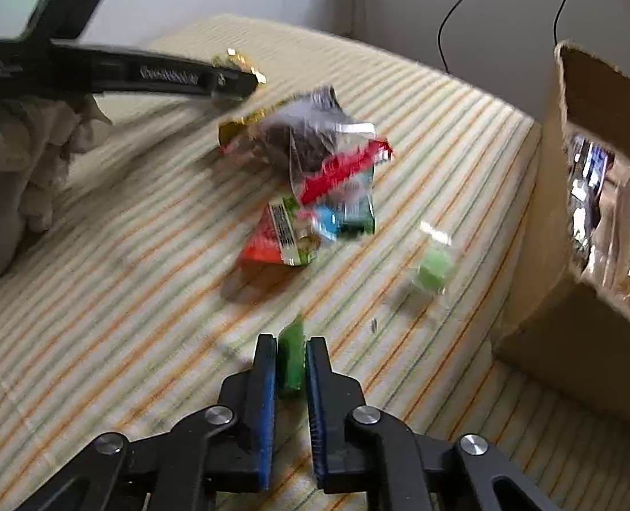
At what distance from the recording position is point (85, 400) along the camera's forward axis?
115 mm

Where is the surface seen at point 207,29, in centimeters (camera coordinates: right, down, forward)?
(-11.6, -25.7, 32.5)

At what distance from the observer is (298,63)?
26.0cm

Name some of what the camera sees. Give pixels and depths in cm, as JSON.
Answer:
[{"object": "small green candy", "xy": [433, 269], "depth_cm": 14.0}, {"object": "green candy wrapper", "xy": [290, 357], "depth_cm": 10.7}, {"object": "red packet", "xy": [279, 243], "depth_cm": 13.9}]

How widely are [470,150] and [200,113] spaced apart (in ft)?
0.599

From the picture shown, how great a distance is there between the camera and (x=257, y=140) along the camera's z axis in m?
0.174

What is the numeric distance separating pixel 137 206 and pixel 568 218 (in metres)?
0.197

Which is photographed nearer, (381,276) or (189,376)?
(189,376)

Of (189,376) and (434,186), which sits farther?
(434,186)

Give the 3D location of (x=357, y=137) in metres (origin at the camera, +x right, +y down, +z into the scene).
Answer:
(0.021, -0.058, 0.165)

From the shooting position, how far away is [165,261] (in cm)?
15.4

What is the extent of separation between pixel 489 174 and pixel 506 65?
0.408 metres

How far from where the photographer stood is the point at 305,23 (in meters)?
0.511

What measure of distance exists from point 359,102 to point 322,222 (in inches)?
4.84

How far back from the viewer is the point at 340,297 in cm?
14.5

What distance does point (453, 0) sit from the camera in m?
0.416

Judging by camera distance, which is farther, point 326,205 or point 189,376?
point 326,205

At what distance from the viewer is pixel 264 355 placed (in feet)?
0.326
